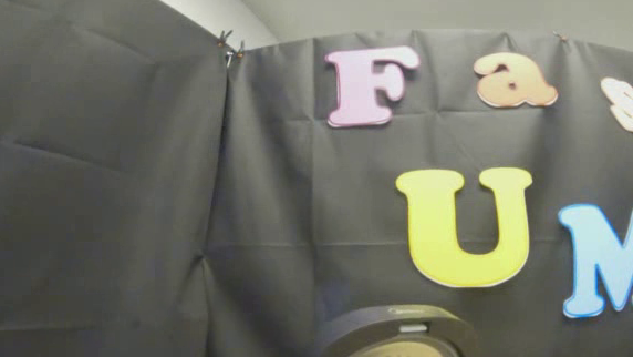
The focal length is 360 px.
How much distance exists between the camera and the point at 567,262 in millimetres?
697

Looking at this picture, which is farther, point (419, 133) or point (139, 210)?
point (419, 133)

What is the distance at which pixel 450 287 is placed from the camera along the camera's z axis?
0.75 metres

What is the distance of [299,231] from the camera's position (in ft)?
2.96

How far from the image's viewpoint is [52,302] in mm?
501

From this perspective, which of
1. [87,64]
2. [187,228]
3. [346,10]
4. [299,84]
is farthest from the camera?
[346,10]

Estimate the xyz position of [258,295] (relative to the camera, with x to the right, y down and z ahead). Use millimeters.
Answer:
(-149, 337, 848)

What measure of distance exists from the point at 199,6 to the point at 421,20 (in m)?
1.67

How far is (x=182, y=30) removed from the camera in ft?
3.59

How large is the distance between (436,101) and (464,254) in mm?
510

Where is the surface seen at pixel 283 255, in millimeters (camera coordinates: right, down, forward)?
(-84, 222, 880)

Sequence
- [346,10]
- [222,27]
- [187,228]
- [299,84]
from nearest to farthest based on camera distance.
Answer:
[187,228]
[299,84]
[222,27]
[346,10]

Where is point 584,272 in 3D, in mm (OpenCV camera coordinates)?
(678, 214, 670)

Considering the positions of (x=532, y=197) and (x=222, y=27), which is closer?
(x=532, y=197)

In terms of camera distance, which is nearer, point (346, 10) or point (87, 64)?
point (87, 64)

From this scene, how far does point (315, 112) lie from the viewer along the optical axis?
1.07 metres

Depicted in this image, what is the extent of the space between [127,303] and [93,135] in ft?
1.47

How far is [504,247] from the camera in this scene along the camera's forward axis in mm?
741

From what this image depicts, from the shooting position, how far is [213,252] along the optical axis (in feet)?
3.04

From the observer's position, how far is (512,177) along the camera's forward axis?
2.662ft

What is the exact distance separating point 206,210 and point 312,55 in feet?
2.29

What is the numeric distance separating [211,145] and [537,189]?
939 millimetres

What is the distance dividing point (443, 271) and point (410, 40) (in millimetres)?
875
